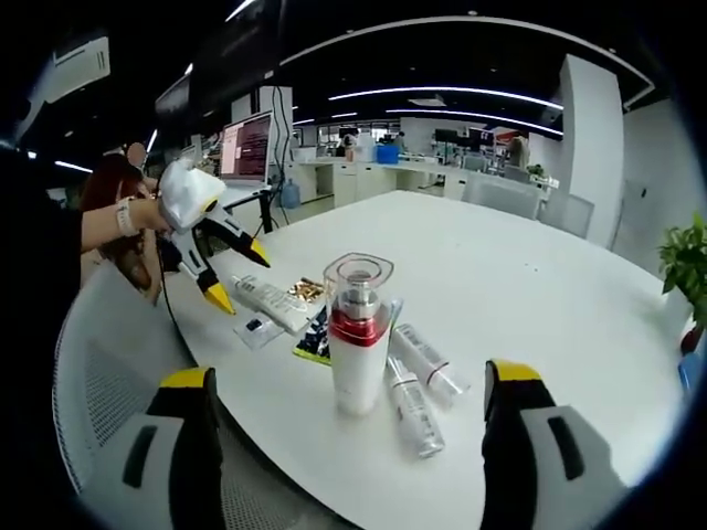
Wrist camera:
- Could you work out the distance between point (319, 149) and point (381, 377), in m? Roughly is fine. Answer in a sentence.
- They're about 4.3 m apart.
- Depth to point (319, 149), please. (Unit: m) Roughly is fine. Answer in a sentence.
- Its depth is about 3.9 m.
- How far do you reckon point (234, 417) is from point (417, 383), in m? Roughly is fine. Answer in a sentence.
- I get 0.2 m.
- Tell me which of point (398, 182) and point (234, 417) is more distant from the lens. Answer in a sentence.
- Point (398, 182) is further away.
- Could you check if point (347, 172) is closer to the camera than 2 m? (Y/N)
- N
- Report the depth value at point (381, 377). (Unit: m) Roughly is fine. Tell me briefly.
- Around 0.2 m.
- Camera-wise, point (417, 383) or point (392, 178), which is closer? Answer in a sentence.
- Point (417, 383) is in front.
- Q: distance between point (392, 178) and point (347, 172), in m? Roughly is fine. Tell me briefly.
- Close to 0.6 m.
